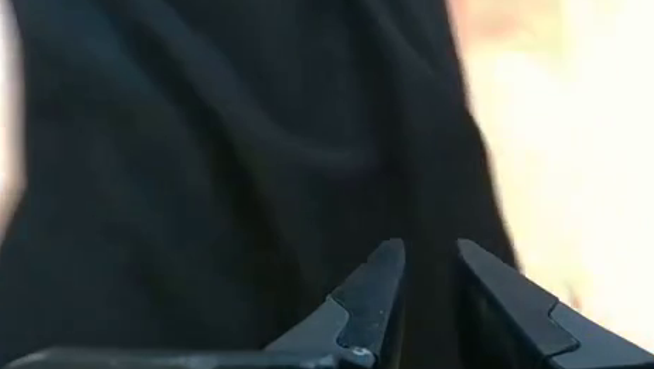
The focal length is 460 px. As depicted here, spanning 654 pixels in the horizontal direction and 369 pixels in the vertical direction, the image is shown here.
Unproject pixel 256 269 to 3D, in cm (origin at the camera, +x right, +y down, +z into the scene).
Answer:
(-2.8, 3.4, 18.9)

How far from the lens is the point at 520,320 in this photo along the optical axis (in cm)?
6.4

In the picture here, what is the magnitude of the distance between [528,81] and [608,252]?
84mm

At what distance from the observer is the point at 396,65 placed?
0.210 m

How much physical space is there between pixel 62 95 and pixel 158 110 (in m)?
0.050

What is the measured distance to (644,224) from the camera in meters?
0.171

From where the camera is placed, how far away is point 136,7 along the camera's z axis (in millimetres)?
239

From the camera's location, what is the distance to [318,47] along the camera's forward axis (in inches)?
8.90

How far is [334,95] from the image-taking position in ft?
0.705

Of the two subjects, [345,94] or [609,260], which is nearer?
[609,260]

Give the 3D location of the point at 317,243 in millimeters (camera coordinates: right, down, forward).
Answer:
(-4, 24, 188)

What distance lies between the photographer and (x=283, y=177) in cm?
19.8

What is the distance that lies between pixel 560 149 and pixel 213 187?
151 millimetres

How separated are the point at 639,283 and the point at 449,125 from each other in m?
0.098

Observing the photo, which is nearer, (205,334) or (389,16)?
(205,334)

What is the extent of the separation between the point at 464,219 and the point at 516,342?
123 mm

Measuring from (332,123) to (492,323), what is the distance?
148 mm

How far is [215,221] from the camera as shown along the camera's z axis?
0.199m

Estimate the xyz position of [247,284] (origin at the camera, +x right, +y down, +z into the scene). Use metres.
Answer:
(-0.031, 0.040, 0.187)

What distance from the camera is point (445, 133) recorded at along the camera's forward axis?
0.642ft

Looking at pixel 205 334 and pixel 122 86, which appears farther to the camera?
pixel 122 86
